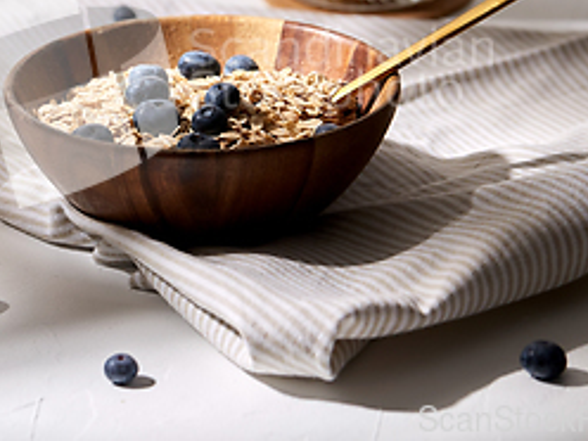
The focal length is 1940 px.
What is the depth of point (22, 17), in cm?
72.4
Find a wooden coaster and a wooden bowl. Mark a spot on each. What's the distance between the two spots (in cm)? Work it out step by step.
Wooden coaster: at (420, 10), depth ≈ 87.7 cm
Wooden bowl: at (186, 171), depth ≈ 63.8 cm
Gap in the image plane ≈ 12.5 cm
Depth gap = 87.7 − 63.8 = 23.9 cm
Total distance = √(gap in the image plane² + depth gap²) = √(12.5² + 23.9²) = 27.0 cm
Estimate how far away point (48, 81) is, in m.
0.697
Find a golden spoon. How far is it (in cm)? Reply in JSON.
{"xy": [482, 10], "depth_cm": 65.9}
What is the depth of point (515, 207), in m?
0.665
